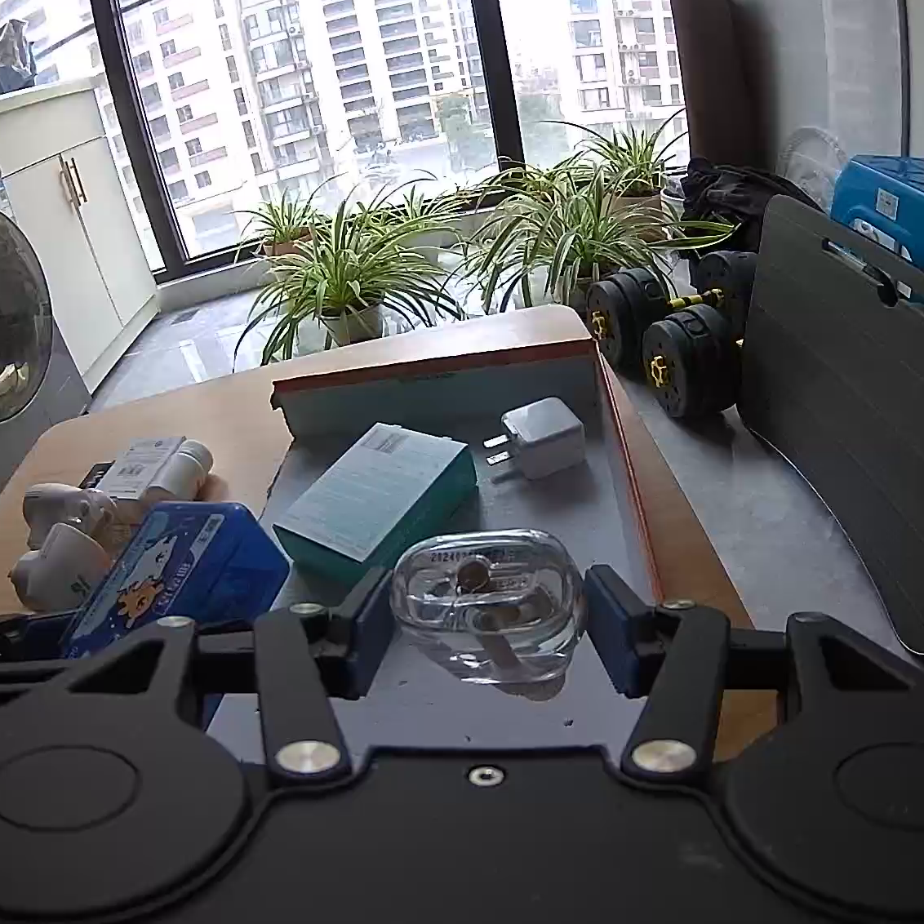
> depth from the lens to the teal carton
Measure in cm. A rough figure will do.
32
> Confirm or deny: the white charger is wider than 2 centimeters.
yes
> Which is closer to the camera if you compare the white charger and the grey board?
white charger
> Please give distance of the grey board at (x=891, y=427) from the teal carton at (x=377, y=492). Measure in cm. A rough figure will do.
59
